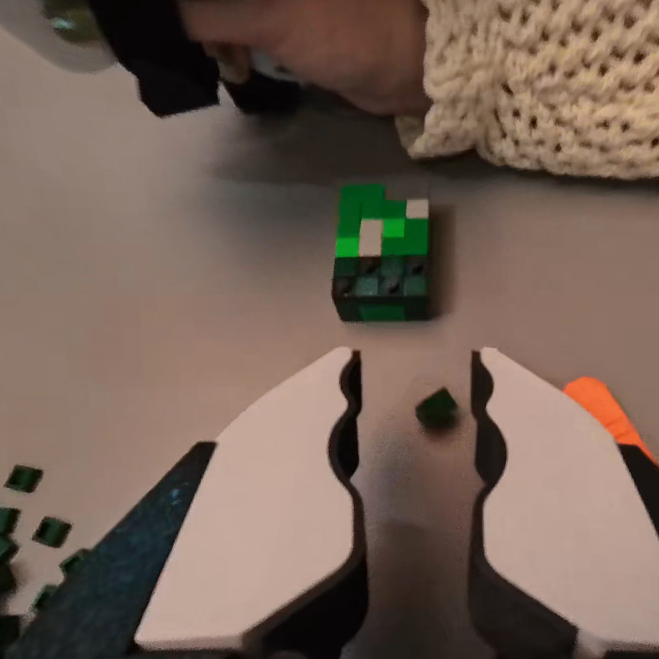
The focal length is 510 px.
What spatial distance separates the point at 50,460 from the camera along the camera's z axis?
0.617 feet

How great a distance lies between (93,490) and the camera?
17.9 cm

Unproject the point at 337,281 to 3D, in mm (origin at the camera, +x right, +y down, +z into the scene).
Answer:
(5, -14, 175)

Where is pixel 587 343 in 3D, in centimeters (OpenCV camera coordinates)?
(8.9, 0.5, 16.2)

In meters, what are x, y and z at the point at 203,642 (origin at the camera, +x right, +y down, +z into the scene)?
(-0.015, 0.039, 0.061)

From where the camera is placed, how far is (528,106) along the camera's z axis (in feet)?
0.578

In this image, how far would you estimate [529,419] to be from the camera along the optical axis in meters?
0.093

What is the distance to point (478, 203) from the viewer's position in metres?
0.201

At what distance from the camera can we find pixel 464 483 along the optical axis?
0.490ft

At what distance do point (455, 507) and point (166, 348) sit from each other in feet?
0.391

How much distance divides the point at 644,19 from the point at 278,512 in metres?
0.190

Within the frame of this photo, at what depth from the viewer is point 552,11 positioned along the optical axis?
16.9cm

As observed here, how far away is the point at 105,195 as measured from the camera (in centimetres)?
24.6

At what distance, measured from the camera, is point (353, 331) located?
186mm
